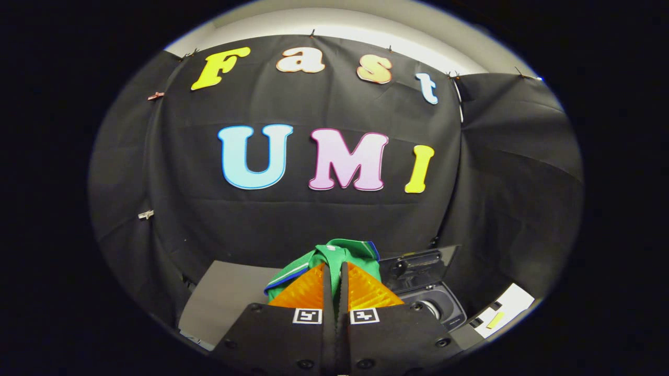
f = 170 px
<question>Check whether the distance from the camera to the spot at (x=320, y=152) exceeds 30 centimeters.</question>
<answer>yep</answer>
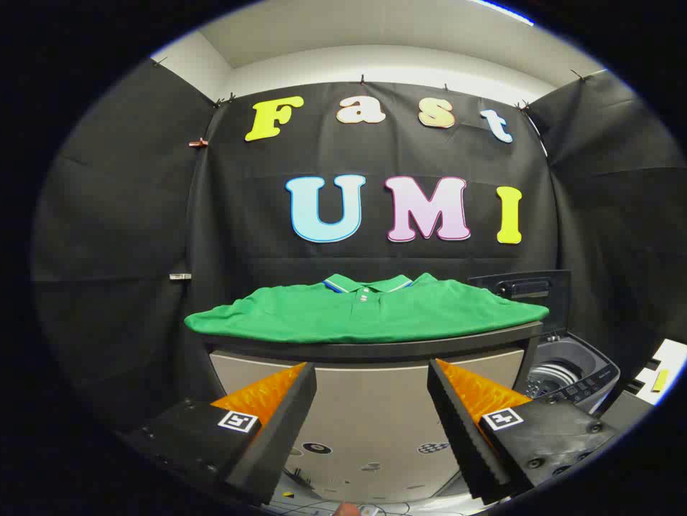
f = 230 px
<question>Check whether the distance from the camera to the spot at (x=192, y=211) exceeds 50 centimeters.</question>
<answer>yep</answer>
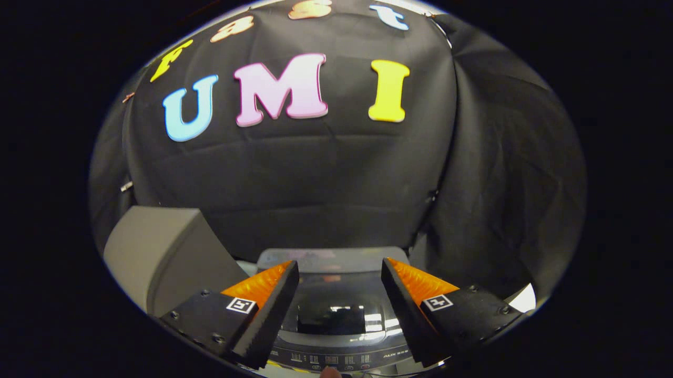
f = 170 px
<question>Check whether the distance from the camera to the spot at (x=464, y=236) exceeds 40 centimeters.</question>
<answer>yep</answer>
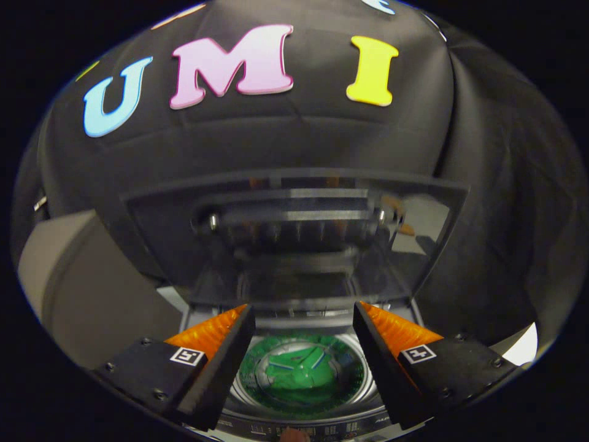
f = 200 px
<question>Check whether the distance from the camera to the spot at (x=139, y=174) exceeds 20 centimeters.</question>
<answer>yep</answer>
